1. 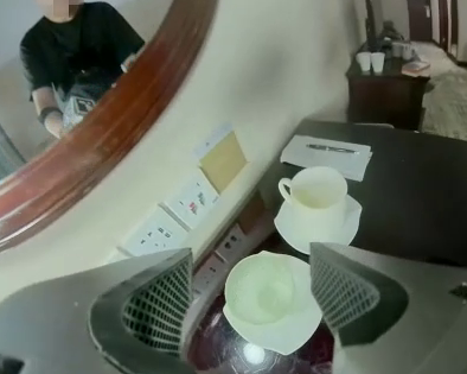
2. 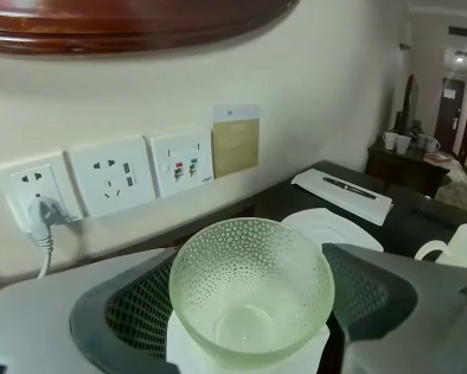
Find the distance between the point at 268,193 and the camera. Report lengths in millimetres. 364
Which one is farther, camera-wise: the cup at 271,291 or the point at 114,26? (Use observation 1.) cup at 271,291
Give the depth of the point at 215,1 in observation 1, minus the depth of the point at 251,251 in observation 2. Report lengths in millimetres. 112
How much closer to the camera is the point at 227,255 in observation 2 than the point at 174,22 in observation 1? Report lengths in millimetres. 92
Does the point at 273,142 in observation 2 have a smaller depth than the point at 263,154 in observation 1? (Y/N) Y
